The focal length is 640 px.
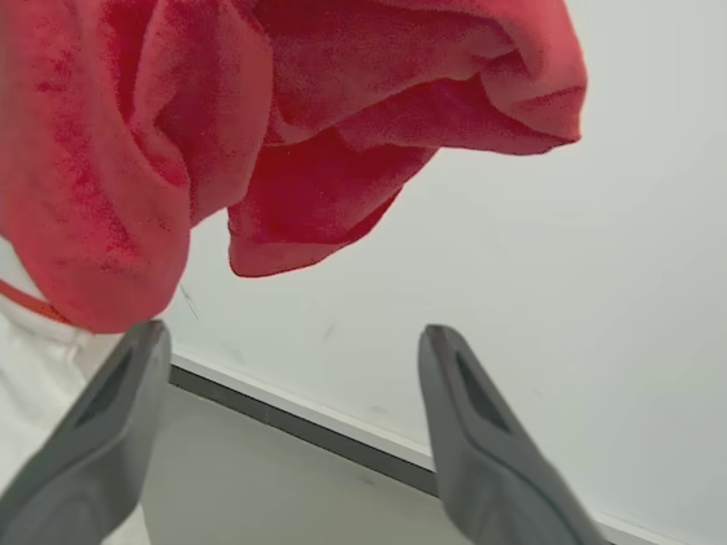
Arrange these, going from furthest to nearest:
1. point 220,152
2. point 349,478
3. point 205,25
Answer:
point 349,478 > point 220,152 > point 205,25

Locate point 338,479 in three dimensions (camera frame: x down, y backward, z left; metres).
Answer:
(0.292, -0.884, 0.037)

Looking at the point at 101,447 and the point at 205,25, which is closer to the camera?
the point at 101,447

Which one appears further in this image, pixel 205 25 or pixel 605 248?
pixel 605 248

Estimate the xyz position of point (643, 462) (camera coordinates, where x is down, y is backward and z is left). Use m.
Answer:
(0.206, -0.704, -0.301)

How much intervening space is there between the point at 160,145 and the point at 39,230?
32 millimetres

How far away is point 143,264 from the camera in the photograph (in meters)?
0.14

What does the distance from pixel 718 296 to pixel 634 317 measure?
0.253ft

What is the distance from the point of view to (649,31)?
572mm

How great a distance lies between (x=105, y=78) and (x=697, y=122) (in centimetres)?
56.8

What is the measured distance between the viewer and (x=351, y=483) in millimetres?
879

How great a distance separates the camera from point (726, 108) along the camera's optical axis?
55.9 centimetres

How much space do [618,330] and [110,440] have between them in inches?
25.95

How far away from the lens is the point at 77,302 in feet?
0.46

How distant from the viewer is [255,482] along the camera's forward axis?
2.889ft

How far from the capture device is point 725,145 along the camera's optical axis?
1.865 ft

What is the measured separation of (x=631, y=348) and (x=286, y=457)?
19.97 inches

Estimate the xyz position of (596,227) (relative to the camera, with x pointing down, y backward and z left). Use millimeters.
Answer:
(-44, -650, -227)

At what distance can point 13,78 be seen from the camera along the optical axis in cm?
12.6

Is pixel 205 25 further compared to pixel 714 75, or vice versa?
pixel 714 75

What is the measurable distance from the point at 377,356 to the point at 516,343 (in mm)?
198

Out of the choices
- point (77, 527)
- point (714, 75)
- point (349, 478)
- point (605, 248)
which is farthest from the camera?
point (349, 478)

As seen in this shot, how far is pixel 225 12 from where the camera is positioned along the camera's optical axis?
0.12 m
